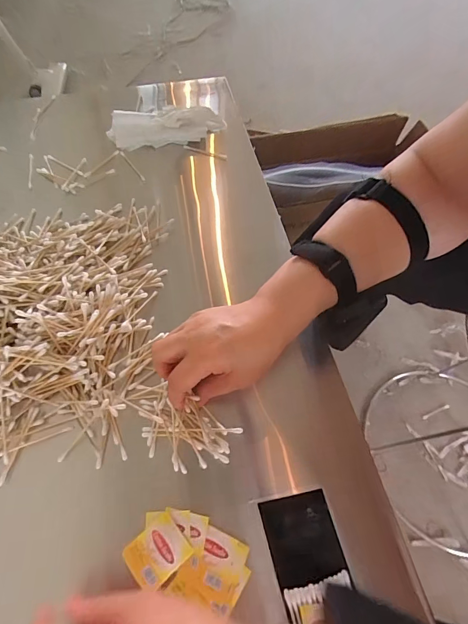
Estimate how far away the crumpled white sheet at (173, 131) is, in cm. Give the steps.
Opposite edges: (106, 133), (226, 126)
Actual size: about 18.8 cm
Size in the image = sqrt((226 - 106)^2 + (133 - 126)^2) = 120 px
Focal length: about 360 px
Distance from the camera = focal length * actual size / size in the image = 360 * 18.8 / 120 = 56.4 cm
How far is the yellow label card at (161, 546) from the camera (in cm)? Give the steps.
Opposite edges: (180, 530), (134, 579)
Actual size: about 5.7 cm
Size in the image = sqrt((180 - 134)^2 + (579 - 530)^2) = 67 px
Distance from the camera = focal length * actual size / size in the image = 360 * 5.7 / 67 = 30.6 cm
